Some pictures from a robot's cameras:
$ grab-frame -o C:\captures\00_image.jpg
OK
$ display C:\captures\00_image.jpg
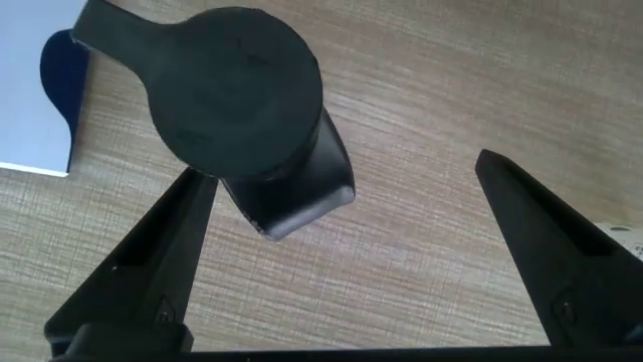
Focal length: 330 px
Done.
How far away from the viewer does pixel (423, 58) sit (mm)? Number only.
193
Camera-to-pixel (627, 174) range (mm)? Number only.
198
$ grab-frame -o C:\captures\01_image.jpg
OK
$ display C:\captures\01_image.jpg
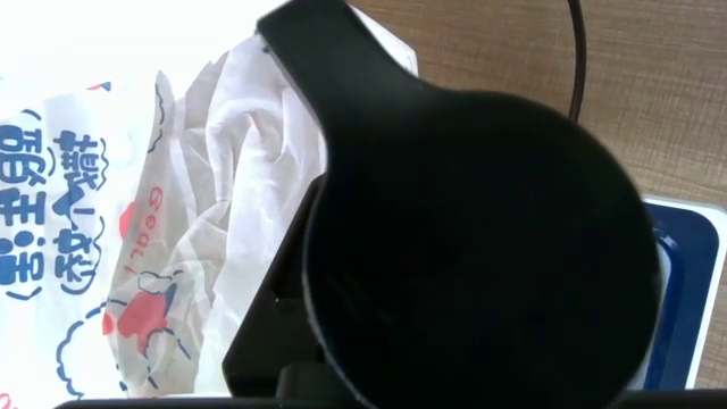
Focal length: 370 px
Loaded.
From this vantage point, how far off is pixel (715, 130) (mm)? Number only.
189
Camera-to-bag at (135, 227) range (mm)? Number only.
279
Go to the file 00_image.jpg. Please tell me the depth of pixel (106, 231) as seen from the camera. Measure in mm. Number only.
180
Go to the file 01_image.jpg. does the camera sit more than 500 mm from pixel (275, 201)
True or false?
False.
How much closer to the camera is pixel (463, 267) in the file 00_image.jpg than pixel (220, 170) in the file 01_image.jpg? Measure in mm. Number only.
69
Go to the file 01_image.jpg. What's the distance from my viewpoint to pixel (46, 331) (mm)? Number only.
224
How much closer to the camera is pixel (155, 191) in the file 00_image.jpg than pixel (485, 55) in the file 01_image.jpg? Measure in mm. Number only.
44
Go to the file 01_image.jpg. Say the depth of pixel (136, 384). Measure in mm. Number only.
260
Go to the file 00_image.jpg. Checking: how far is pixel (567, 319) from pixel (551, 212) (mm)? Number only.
27
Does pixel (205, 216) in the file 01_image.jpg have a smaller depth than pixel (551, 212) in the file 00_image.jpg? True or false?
False.
